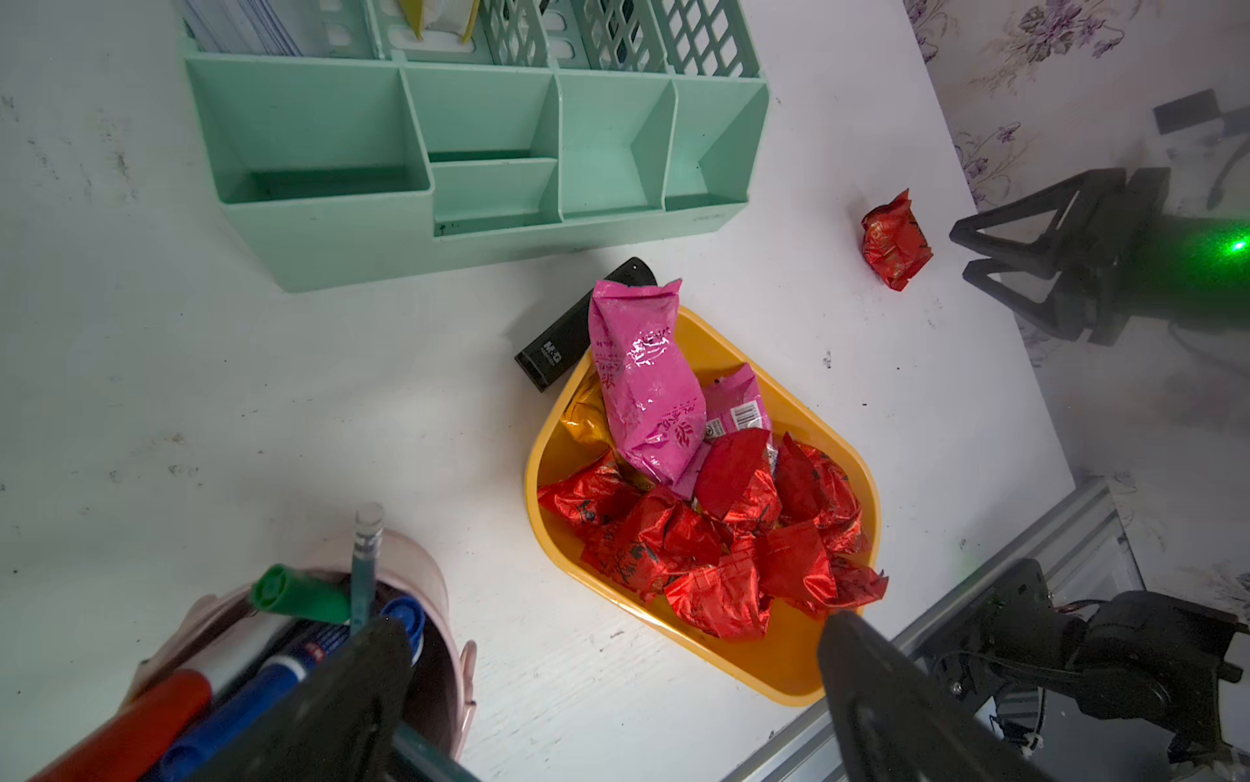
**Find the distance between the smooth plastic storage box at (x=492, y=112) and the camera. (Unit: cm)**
approx. 25.8 centimeters

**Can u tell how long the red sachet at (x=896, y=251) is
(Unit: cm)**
approx. 7.6 centimeters

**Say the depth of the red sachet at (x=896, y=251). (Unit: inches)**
approx. 17.3 inches

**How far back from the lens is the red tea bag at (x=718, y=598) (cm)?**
approx. 24.6 centimeters

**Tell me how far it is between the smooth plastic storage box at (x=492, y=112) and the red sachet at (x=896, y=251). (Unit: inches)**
approx. 15.7 inches

